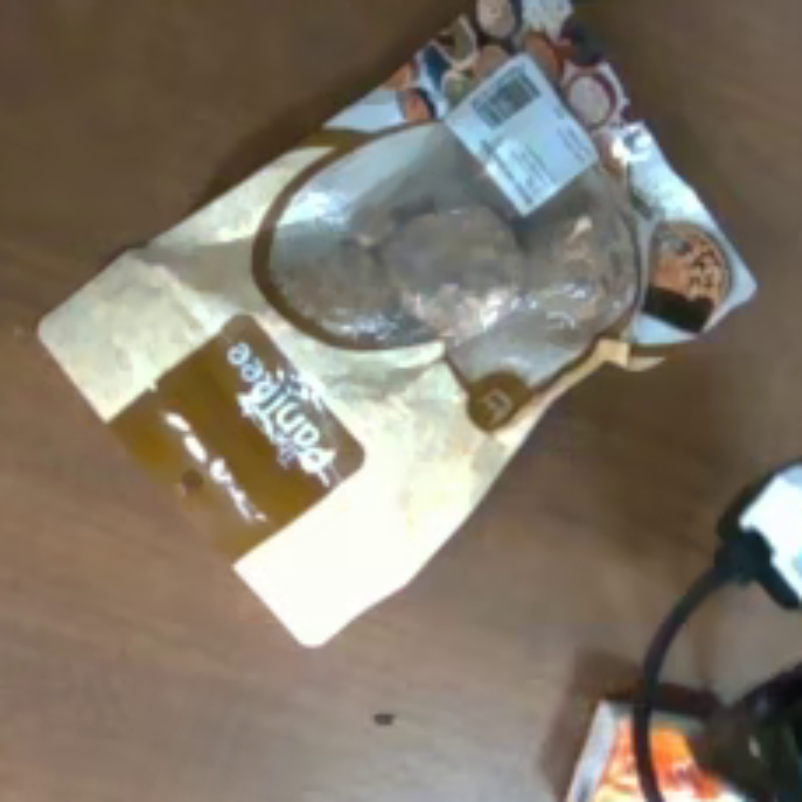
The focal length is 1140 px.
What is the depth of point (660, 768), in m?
0.474
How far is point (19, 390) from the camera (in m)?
0.414
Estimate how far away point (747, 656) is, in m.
0.482
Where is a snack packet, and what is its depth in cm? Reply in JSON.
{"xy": [323, 355], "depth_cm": 40.8}
